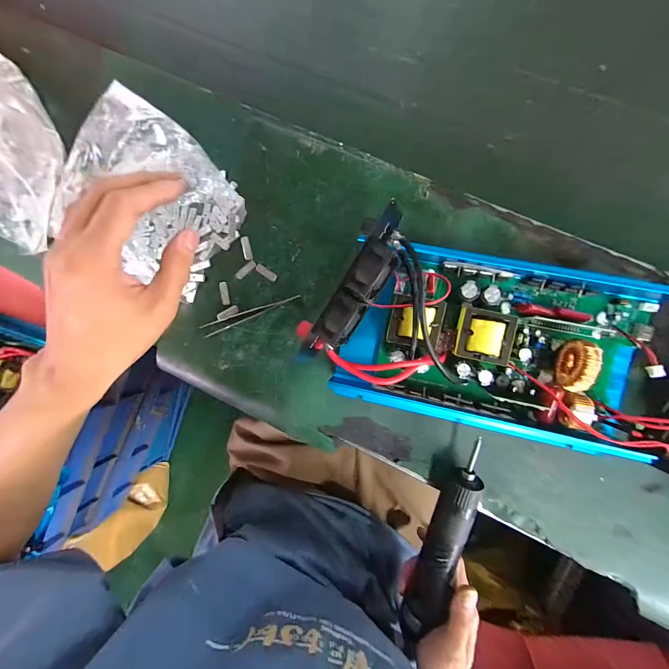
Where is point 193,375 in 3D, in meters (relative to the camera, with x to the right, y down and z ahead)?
(-0.164, 0.048, 0.352)

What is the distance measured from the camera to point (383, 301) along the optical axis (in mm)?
299

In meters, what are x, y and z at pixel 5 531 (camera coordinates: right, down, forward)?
(-0.260, 0.156, 0.240)

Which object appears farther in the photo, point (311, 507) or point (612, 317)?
point (311, 507)

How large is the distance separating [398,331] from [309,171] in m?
0.197

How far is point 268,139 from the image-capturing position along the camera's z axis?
32.9 centimetres

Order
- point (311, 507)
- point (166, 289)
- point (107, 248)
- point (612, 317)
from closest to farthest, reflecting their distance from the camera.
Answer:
point (107, 248) → point (166, 289) → point (612, 317) → point (311, 507)

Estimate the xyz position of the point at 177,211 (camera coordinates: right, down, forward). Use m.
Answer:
(-0.179, -0.140, 0.345)

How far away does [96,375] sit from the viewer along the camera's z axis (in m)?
0.216

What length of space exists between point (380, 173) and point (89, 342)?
29.4 centimetres

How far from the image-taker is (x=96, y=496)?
0.754 m

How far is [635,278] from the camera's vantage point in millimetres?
275

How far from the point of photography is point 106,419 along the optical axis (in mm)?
617

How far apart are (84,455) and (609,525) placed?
822mm

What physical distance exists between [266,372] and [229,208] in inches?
7.25

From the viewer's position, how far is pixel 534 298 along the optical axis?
27.8 cm

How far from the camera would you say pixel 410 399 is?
0.910 feet

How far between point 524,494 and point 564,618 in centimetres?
84.4

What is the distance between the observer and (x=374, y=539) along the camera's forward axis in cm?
39.8

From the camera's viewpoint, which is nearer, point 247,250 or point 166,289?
point 166,289

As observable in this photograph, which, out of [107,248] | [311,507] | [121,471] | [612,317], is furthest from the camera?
[121,471]

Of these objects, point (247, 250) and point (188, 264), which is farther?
point (247, 250)

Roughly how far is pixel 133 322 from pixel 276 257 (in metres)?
0.163
